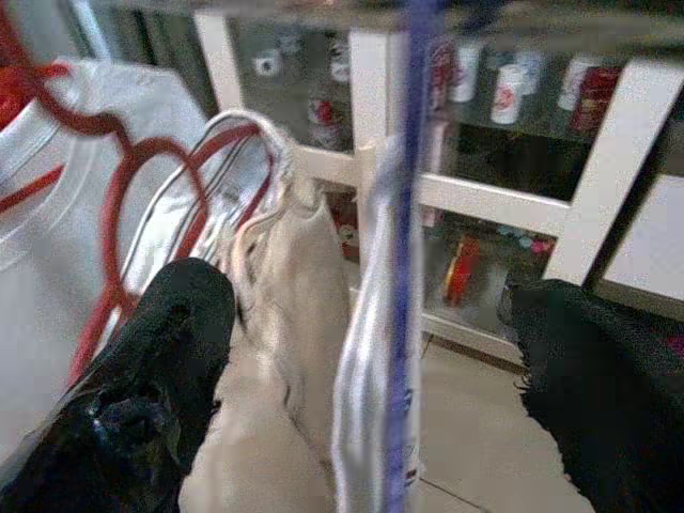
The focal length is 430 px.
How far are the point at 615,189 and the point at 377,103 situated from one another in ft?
1.18

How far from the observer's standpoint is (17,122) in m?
0.28

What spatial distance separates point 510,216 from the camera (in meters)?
0.70

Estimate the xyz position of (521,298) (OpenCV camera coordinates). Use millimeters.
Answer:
(42, 11, 102)

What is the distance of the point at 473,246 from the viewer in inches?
34.48

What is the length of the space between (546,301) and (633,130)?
1.855 ft

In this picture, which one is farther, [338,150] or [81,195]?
[338,150]

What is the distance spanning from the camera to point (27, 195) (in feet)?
0.94

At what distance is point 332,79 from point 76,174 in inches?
22.66

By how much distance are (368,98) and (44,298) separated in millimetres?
520

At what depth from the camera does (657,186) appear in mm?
575

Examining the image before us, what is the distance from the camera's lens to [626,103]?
513 millimetres

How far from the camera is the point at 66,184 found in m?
0.31

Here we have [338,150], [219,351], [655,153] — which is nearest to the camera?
[219,351]

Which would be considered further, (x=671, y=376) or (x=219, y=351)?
(x=219, y=351)

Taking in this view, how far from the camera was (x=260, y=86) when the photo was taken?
0.85m

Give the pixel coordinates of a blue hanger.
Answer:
(412, 160)

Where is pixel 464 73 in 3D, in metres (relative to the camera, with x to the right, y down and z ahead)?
(0.193, -0.279, 0.676)
